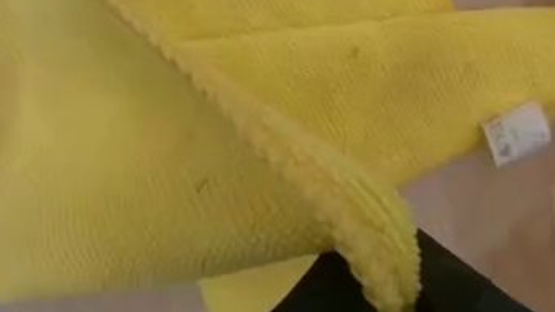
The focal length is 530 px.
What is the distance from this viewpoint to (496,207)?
210mm

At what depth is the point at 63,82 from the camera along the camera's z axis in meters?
0.158

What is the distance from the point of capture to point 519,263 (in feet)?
0.714

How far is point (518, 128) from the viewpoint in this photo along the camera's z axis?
0.183 meters

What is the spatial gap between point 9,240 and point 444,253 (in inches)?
4.83

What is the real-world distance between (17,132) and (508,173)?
0.572 feet

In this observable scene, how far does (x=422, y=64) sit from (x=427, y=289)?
0.392 ft

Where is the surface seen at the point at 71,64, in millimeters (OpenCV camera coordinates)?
(-58, -26, 158)

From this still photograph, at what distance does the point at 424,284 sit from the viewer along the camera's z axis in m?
0.072

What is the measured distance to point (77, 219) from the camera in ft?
0.496

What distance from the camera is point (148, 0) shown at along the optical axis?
0.558 feet

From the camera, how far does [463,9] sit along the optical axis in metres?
0.192

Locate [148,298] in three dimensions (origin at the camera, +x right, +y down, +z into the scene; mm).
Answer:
(-44, 49, 189)

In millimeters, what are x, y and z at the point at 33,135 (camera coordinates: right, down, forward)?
(-68, -6, 157)

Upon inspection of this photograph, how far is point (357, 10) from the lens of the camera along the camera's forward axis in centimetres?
18.2

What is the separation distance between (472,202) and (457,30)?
71 mm

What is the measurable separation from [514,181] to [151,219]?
14.4 cm

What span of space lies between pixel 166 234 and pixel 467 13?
123mm
